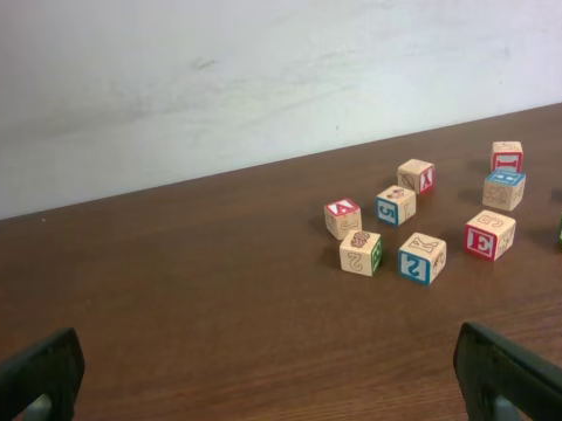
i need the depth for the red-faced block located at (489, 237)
The depth is 34.1 cm.

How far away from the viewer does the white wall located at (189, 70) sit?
Somewhere near 55.5 cm.

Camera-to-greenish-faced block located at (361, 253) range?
35.2 cm, roughly.

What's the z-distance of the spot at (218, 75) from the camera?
Approximately 56.2 cm.

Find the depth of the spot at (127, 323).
Estimated at 36.3 cm.

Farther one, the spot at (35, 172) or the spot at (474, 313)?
The spot at (35, 172), by depth.

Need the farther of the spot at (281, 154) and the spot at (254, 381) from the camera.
Probably the spot at (281, 154).

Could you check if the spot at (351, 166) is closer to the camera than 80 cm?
yep

